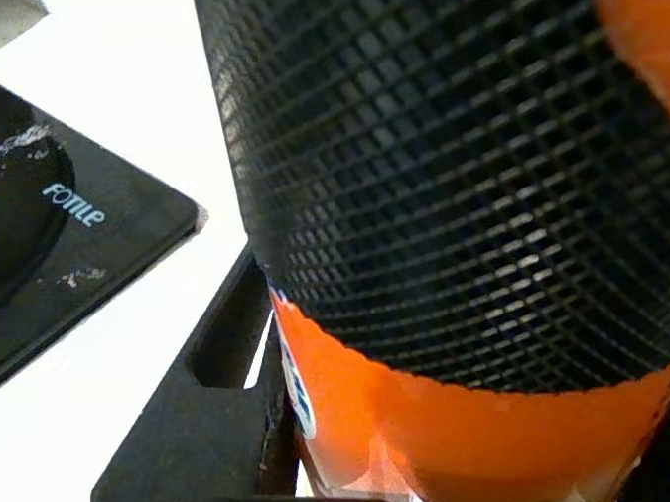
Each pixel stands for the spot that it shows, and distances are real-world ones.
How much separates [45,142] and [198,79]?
6.3 centimetres

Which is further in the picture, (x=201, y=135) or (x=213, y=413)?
(x=201, y=135)

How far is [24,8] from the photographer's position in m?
0.345

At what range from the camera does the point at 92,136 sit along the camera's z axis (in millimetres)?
251

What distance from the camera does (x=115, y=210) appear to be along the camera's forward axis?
0.705 ft

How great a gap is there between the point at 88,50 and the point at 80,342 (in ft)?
0.556

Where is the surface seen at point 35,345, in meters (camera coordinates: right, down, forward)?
(-0.081, 0.026, 0.182)

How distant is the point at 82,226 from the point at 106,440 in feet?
0.259

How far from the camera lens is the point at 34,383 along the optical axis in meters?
0.176

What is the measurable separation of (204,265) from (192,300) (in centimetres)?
1.3

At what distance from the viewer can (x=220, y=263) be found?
195 mm

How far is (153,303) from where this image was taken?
0.618 ft

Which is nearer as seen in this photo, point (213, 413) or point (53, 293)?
point (213, 413)

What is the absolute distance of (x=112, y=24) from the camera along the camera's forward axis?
0.303m

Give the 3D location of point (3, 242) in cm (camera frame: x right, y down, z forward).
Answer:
(-10.4, -0.3, 21.2)

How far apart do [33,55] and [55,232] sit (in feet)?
0.441

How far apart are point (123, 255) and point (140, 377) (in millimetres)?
45

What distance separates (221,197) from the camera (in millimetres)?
216

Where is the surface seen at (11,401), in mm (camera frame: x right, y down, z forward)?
(-83, 38, 173)

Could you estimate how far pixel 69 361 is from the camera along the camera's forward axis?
0.179 meters
